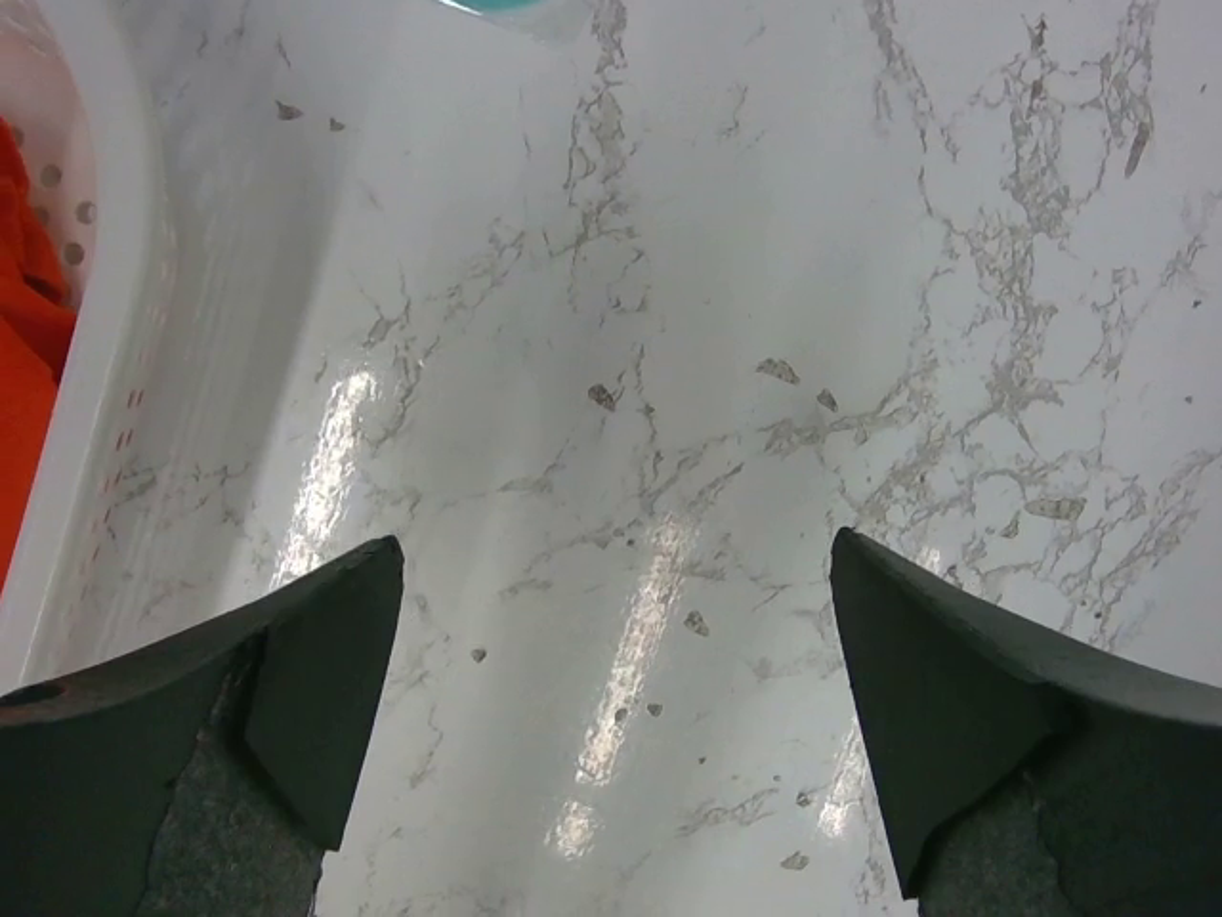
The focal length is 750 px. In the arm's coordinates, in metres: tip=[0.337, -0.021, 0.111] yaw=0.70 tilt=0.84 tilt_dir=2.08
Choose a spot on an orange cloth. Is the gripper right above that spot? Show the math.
Orange cloth: pixel (35, 323)
Going straight down, the gripper lands at: (555, 501)
Error right in the picture ≈ -0.135 m
Error up in the picture ≈ 0.052 m
Picture right, in the arm's axes = (cos(yaw), sin(yaw)) = (cos(0.70), sin(0.70)) = (0.765, 0.644)
Picture up, in the arm's axes = (-sin(yaw), cos(yaw)) = (-0.644, 0.765)
Move = error right × picture right + error up × picture up = -0.135 × (0.765, 0.644) + 0.052 × (-0.644, 0.765) = (-0.137, -0.047) m
New position = tip + move = (0.337, -0.021) + (-0.137, -0.047) = (0.200, -0.068) m
Length of the move = √((-0.137)² + (-0.047)²) = 0.145 m
Lined up (within 0.02 m)? 0.145 ≥ 0.02, so no
